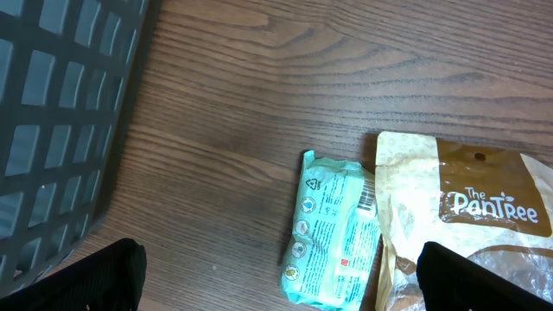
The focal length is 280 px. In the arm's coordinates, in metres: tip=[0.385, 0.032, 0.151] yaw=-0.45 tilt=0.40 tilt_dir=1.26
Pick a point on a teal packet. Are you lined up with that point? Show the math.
Teal packet: at (331, 251)
Where the gripper would land: (286, 184)
Error right in the picture: about 0.037 m
Error up in the picture: about -0.050 m
Picture right, in the arm's axes = (cos(yaw), sin(yaw)) = (cos(-0.45), sin(-0.45)) = (0.900, -0.435)
Picture up, in the arm's axes = (-sin(yaw), cos(yaw)) = (0.435, 0.900)
Move = error right * picture right + error up * picture up = 0.037 * (0.900, -0.435) + (-0.050) * (0.435, 0.900) = (0.012, -0.061) m
New position = tip + move = (0.385, 0.032) + (0.012, -0.061) = (0.397, -0.029) m
Distance to move = sqrt(0.012^2 + (-0.061)^2) = 0.062 m
Lined up (within 0.02 m)? 0.062 >= 0.02, so no
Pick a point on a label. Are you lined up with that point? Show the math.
Label: at (490, 193)
Where the gripper would land: (286, 184)
Error right in the picture: about 0.145 m
Error up in the picture: about 0.003 m
Picture right, in the arm's axes = (cos(yaw), sin(yaw)) = (cos(-0.45), sin(-0.45)) = (0.900, -0.435)
Picture up, in the arm's axes = (-sin(yaw), cos(yaw)) = (0.435, 0.900)
Move = error right * picture right + error up * picture up = 0.145 * (0.900, -0.435) + 0.003 * (0.435, 0.900) = (0.132, -0.060) m
New position = tip + move = (0.385, 0.032) + (0.132, -0.060) = (0.517, -0.028) m
Distance to move = sqrt(0.132^2 + (-0.060)^2) = 0.145 m
Lined up (within 0.02 m)? 0.145 >= 0.02, so no
